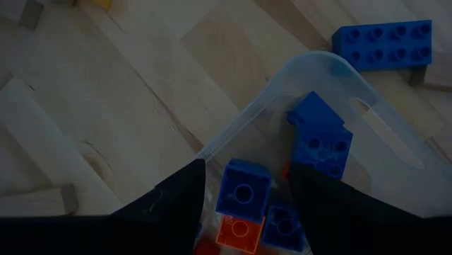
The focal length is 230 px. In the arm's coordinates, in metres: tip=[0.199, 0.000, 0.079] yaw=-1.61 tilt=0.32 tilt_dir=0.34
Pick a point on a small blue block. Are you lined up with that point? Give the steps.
Small blue block: pixel (247, 177)
Where the gripper would land: (252, 144)
Error right in the image ≈ -0.003 m
Error up in the image ≈ -0.017 m
Image right, in the arm's axes = (cos(yaw), sin(yaw)) = (cos(-1.61), sin(-1.61)) = (-0.039, -0.999)
Image up, in the arm's axes = (-sin(yaw), cos(yaw)) = (0.999, -0.039)
Move = error right × image right + error up × image up = -0.003 × (-0.039, -0.999) + (-0.017) × (0.999, -0.039) = (-0.017, 0.004) m
Target = tip + move = (0.199, 0.000) + (-0.017, 0.004) = (0.182, 0.004) m
Distance to move = √((-0.017)² + 0.004²) = 0.017 m
Lined up (within 0.02 m)? 0.017 < 0.02, so yes
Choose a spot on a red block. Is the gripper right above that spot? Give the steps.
Red block: pixel (239, 233)
Where the gripper would land: (252, 144)
Error right in the image ≈ -0.009 m
Error up in the image ≈ -0.066 m
Image right, in the arm's axes = (cos(yaw), sin(yaw)) = (cos(-1.61), sin(-1.61)) = (-0.039, -0.999)
Image up, in the arm's axes = (-sin(yaw), cos(yaw)) = (0.999, -0.039)
Move = error right × image right + error up × image up = -0.009 × (-0.039, -0.999) + (-0.066) × (0.999, -0.039) = (-0.066, 0.012) m
Target = tip + move = (0.199, 0.000) + (-0.066, 0.012) = (0.133, 0.012) m
Distance to move = √((-0.066)² + 0.012²) = 0.067 m
Lined up (within 0.02 m)? 0.067 ≥ 0.02, so no
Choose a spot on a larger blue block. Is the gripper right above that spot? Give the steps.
Larger blue block: pixel (390, 45)
Where the gripper would land: (252, 144)
Error right in the image ≈ 0.101 m
Error up in the image ≈ 0.077 m
Image right, in the arm's axes = (cos(yaw), sin(yaw)) = (cos(-1.61), sin(-1.61)) = (-0.039, -0.999)
Image up, in the arm's axes = (-sin(yaw), cos(yaw)) = (0.999, -0.039)
Move = error right × image right + error up × image up = 0.101 × (-0.039, -0.999) + 0.077 × (0.999, -0.039) = (0.073, -0.104) m
Target = tip + move = (0.199, 0.000) + (0.073, -0.104) = (0.272, -0.104) m
Distance to move = √(0.073² + (-0.104)²) = 0.127 m
Lined up (within 0.02 m)? 0.127 ≥ 0.02, so no
